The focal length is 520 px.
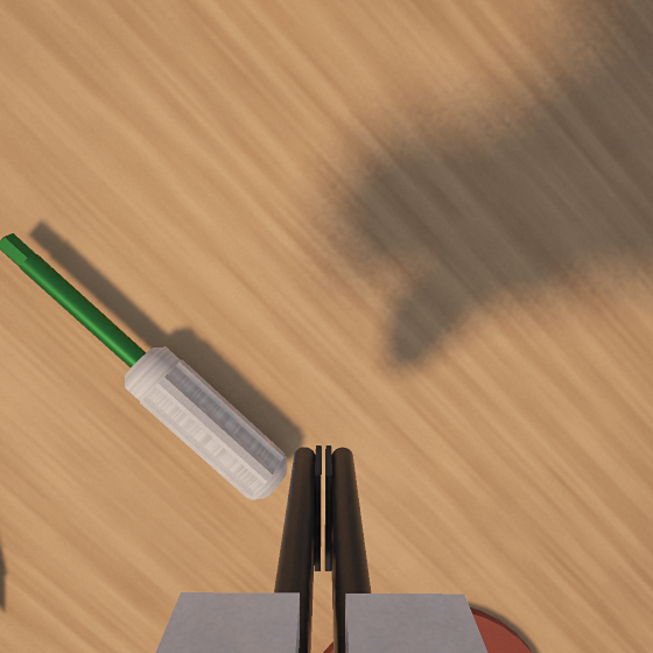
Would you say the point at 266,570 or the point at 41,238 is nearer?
the point at 41,238

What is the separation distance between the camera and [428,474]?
0.656ft

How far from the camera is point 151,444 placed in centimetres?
19.5

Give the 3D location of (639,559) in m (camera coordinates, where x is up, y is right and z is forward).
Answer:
(-0.093, 0.125, 0.208)

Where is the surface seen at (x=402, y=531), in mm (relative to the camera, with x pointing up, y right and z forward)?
(-80, 30, 203)

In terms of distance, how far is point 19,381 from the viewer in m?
0.189

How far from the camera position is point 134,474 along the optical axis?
0.644 ft

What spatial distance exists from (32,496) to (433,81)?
0.689 ft

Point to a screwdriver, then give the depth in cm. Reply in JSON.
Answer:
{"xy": [170, 390], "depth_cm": 17.1}

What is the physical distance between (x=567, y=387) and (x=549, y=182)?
76 mm

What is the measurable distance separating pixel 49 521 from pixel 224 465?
0.079 metres

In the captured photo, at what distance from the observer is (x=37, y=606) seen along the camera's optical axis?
0.667ft

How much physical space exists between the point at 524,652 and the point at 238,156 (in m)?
0.221

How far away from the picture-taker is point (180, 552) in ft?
0.661

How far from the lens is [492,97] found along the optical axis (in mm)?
180

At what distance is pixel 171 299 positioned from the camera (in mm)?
187

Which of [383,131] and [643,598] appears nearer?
[383,131]
